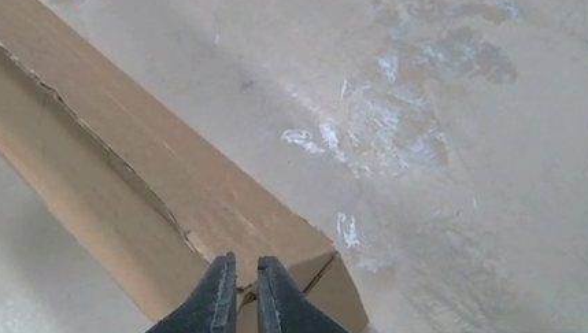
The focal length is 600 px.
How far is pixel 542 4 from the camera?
1.483 feet

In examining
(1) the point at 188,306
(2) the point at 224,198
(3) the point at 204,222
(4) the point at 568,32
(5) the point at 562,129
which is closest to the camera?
(1) the point at 188,306

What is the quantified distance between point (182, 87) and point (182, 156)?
268mm

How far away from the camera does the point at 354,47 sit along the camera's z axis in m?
0.457

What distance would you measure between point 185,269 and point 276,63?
0.894 feet

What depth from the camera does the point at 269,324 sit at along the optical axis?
9.8 cm

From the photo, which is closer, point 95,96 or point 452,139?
point 95,96

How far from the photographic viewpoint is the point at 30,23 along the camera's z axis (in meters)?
0.239

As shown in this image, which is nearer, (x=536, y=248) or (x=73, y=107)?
(x=73, y=107)

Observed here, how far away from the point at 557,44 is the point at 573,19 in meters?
0.026

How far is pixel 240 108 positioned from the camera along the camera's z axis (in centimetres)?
44.8

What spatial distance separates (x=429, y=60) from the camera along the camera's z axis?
0.444 meters

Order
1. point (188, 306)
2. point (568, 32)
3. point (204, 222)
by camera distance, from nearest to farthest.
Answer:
point (188, 306) → point (204, 222) → point (568, 32)

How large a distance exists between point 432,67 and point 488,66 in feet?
0.128

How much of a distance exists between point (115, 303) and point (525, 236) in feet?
0.886

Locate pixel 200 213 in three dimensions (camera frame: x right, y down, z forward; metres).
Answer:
(-0.028, 0.014, 0.179)

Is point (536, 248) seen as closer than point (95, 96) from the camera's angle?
No

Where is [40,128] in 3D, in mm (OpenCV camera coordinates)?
(-110, -17, 251)

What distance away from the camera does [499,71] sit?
1.421 ft

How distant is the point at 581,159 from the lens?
1.311 ft

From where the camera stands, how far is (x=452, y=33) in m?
0.451

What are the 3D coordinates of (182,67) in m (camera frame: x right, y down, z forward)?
(-0.090, -0.079, 0.471)

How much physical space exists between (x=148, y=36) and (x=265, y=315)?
427 millimetres
